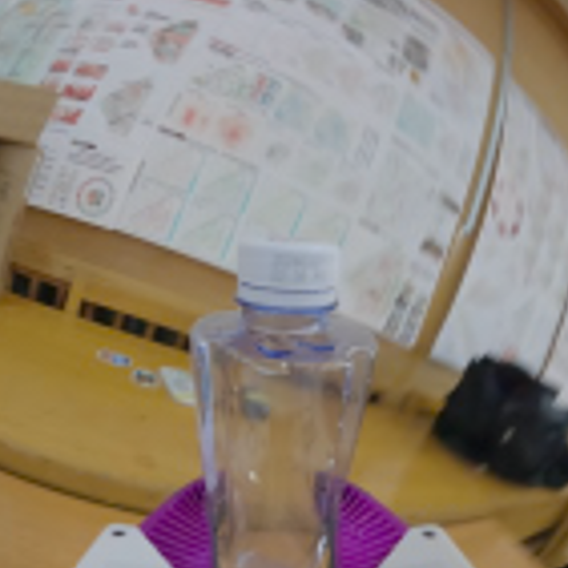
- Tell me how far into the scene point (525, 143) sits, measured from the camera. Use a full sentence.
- From the lens, point (525, 143) is about 41.6 inches away.
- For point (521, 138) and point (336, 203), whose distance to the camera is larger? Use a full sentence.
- For point (521, 138) versus point (336, 203), the deeper object is point (521, 138).
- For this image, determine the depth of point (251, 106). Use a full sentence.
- From the viewpoint of this photo, point (251, 106) is 28.6 inches away.
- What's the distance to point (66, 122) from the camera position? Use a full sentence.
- The picture puts point (66, 122) at a depth of 23.5 inches.
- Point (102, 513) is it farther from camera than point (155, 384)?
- No.
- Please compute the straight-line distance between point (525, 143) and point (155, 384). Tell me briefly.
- Straight-line distance, point (525, 143) to point (155, 384): 58.5 inches.
